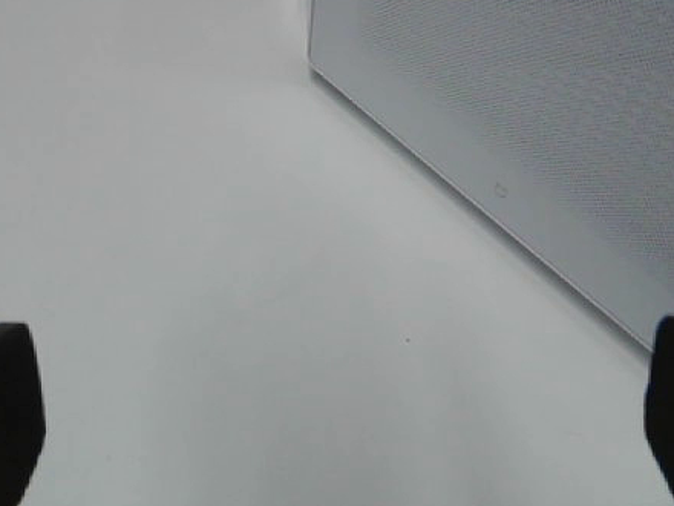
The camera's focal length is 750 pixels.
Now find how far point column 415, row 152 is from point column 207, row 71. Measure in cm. It's about 16.5 centimeters.
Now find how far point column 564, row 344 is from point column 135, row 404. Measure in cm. It's about 22.5 centimeters.
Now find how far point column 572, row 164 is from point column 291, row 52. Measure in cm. It's about 25.0 centimeters.
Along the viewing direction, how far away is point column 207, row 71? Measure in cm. Looks like 53.2 centimeters.
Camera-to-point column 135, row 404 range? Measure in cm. Roughly 38.2 centimeters from the viewpoint.
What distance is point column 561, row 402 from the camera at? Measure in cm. Depth: 39.6 centimeters.
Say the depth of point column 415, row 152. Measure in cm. I'd estimate 48.4 centimeters.
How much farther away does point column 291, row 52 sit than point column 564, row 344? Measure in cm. Around 13.4 centimeters, I think.
